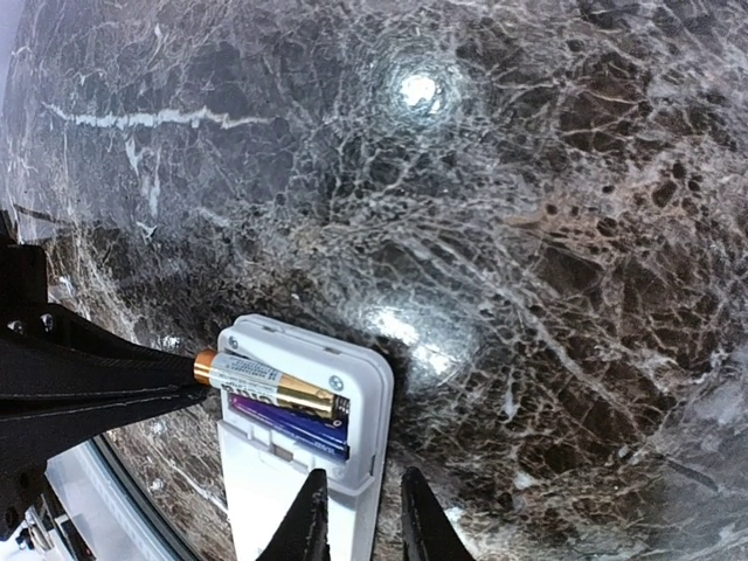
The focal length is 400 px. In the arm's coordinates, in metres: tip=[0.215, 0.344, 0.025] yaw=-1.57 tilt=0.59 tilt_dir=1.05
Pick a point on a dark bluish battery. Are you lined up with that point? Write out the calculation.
Dark bluish battery: at (318, 433)
Going straight down, the gripper lands at: (366, 482)
Error right in the image ≈ -0.015 m
Error up in the image ≈ 0.011 m
Image right, in the arm's axes = (cos(yaw), sin(yaw)) = (cos(-1.57), sin(-1.57)) = (0.001, -1.000)
Image up, in the arm's axes = (-sin(yaw), cos(yaw)) = (1.000, 0.001)
Move = error right * image right + error up * image up = -0.015 * (0.001, -1.000) + 0.011 * (1.000, 0.001) = (0.011, 0.015) m
Target = tip + move = (0.215, 0.344) + (0.011, 0.015) = (0.226, 0.359) m
Distance to move = sqrt(0.011^2 + 0.015^2) = 0.019 m
Lined up (within 0.02 m)? 0.019 < 0.02, so yes
